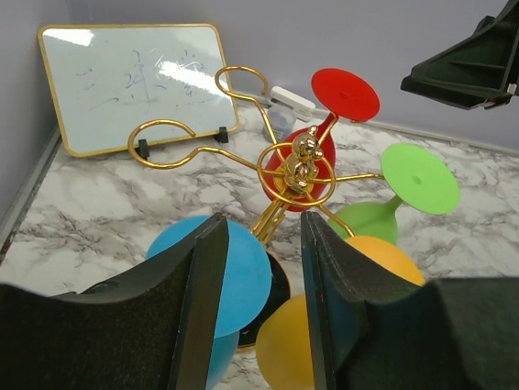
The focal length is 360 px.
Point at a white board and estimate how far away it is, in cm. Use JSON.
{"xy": [117, 78], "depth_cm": 59.5}
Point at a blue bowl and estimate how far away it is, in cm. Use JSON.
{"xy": [248, 273], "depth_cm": 21.5}
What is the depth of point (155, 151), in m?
0.635
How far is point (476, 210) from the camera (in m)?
0.767
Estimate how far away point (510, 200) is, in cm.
81.9
